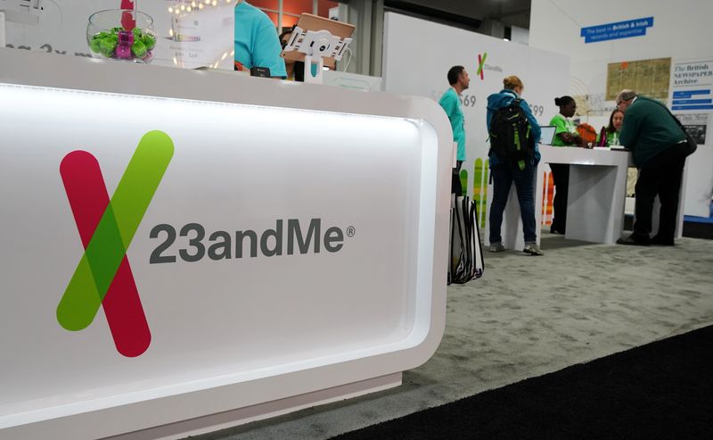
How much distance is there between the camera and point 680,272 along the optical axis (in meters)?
4.36

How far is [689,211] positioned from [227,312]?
8.65 m

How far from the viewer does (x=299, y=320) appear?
71.5 inches

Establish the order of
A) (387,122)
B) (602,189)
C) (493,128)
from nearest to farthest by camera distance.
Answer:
(387,122)
(493,128)
(602,189)

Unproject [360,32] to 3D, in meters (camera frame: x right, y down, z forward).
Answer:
(0.08, -3.82, 12.27)

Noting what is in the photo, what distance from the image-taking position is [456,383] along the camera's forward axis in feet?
6.82

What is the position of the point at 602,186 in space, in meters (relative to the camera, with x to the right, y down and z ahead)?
(2.39, -0.32, 5.85)

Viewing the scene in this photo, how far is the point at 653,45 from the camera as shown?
8.59 metres

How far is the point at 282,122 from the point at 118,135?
0.44 metres

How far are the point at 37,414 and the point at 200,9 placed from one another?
52.9 inches

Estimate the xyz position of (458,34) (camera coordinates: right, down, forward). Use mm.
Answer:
(1055, -1916, 6207)

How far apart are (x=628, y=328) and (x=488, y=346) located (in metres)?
0.80

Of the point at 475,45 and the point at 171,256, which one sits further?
the point at 475,45

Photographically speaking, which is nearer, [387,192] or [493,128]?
[387,192]

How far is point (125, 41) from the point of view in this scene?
5.22 ft

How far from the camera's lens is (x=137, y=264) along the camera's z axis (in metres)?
1.51

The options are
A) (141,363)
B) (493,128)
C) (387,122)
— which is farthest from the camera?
(493,128)

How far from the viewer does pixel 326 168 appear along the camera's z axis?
1.80m

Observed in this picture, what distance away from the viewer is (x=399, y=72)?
5695 mm

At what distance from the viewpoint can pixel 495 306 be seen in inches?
126

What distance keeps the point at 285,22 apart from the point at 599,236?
26.1 feet

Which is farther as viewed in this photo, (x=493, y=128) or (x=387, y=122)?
(x=493, y=128)

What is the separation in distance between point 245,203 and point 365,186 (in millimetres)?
413
